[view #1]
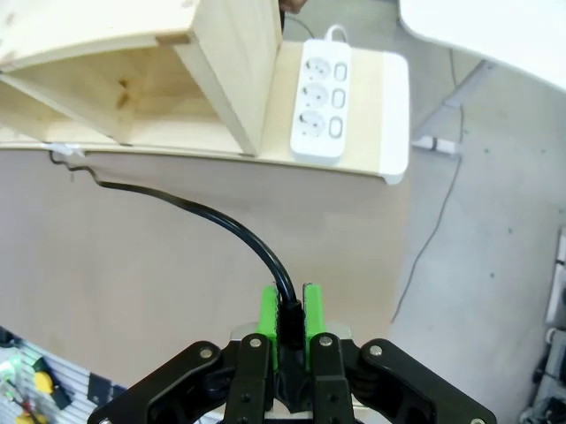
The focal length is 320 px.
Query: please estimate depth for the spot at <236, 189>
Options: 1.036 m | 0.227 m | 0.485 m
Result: 0.485 m
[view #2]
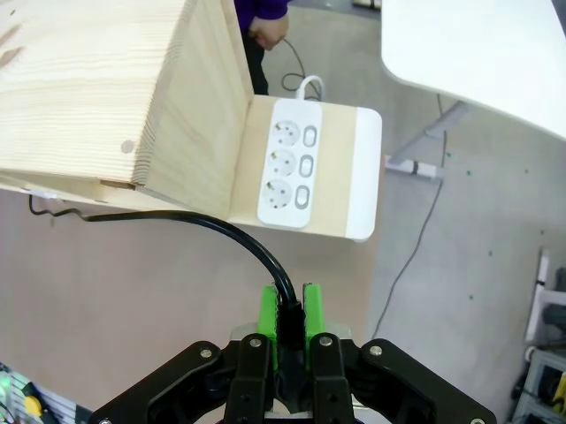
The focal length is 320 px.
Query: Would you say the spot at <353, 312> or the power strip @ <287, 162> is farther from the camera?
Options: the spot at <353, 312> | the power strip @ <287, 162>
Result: the spot at <353, 312>
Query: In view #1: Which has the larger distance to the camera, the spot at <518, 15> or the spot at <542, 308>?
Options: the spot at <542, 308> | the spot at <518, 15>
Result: the spot at <542, 308>
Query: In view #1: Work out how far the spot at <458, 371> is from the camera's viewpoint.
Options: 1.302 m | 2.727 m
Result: 1.302 m
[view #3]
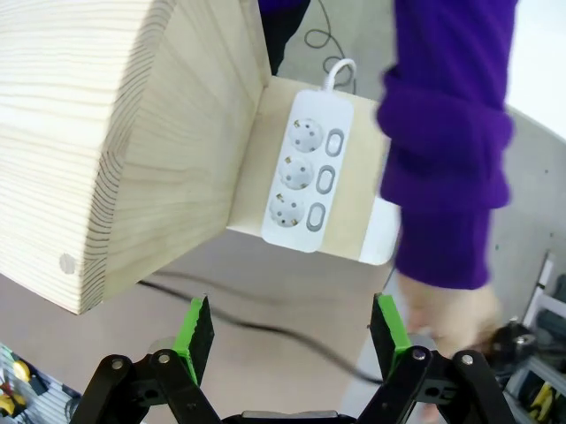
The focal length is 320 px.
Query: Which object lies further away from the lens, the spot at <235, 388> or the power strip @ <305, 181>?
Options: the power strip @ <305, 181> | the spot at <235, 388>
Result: the spot at <235, 388>
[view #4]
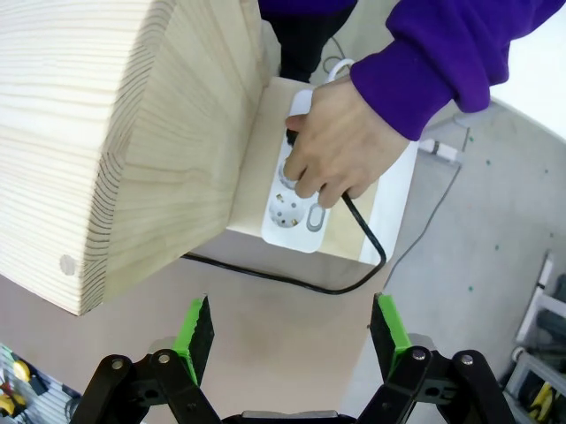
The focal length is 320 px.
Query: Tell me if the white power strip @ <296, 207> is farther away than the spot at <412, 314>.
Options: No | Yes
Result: No
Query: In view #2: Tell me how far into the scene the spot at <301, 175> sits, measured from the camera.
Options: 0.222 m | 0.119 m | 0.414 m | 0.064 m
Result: 0.414 m
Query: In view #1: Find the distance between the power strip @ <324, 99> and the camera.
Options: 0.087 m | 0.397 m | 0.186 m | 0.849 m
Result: 0.397 m
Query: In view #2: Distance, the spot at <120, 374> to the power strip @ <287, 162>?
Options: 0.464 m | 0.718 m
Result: 0.464 m
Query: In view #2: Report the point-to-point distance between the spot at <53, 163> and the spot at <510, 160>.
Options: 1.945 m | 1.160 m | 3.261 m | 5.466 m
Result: 1.945 m
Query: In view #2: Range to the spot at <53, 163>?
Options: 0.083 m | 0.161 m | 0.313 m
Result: 0.161 m
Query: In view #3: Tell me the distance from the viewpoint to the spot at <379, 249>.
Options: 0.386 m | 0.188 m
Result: 0.386 m
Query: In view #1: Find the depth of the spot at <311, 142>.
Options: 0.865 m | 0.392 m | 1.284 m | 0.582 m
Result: 0.392 m
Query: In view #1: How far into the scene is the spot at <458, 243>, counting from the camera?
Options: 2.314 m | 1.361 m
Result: 1.361 m
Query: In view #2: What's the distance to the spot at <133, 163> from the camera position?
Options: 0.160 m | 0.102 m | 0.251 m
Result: 0.160 m
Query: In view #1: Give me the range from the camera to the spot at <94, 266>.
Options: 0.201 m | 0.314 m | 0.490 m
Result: 0.490 m
